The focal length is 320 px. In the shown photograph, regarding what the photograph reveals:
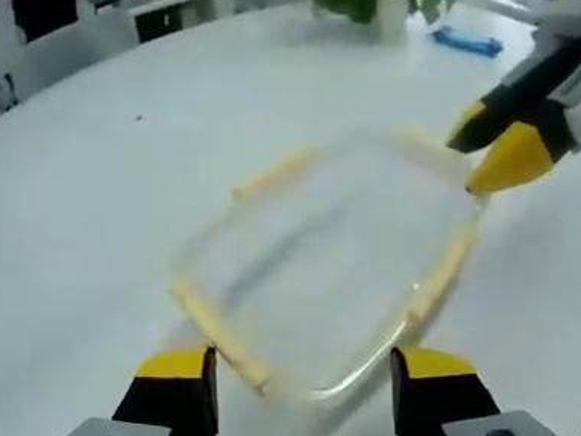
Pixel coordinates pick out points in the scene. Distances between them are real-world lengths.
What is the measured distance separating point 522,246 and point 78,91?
90.5 centimetres

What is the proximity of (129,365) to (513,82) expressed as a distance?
1.082 ft

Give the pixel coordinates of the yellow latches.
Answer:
(439, 274)

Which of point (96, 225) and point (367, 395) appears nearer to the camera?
point (367, 395)

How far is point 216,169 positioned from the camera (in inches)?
13.82

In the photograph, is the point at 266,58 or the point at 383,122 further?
the point at 266,58

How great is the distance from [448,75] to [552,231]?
0.39m

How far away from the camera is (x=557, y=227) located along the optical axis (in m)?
0.23

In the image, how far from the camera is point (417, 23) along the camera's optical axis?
80.0 centimetres

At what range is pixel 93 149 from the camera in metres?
0.43

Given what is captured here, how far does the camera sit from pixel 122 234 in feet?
0.95

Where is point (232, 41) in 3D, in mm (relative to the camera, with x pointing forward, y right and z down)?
(761, -159, -467)

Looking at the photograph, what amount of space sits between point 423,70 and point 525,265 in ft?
1.47

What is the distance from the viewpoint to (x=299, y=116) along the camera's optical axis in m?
0.43

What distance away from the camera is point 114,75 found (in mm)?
680

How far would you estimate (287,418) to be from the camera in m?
0.16

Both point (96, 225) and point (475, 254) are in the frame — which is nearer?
point (475, 254)

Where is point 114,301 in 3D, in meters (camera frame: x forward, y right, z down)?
(0.233, -0.146, 0.070)

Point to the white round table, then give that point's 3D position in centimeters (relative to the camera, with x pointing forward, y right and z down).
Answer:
[82, 213], at (32.2, -24.4, -0.2)
